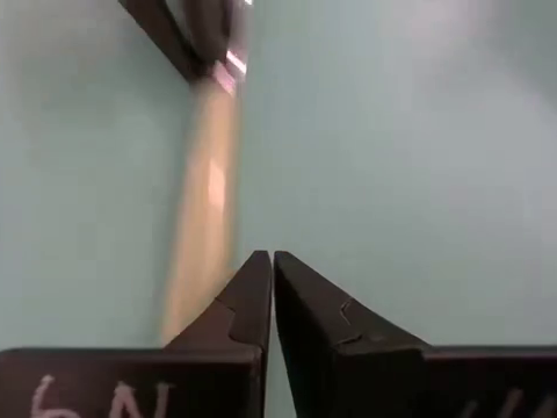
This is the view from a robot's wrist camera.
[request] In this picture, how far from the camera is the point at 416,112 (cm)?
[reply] ~13 cm
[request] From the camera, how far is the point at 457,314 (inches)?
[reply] ~4 in
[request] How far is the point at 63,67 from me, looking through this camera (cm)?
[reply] ~16 cm
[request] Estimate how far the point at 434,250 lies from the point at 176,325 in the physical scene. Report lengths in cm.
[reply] ~8 cm
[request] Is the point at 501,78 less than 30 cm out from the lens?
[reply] yep
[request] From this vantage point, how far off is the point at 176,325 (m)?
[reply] ~0.11 m
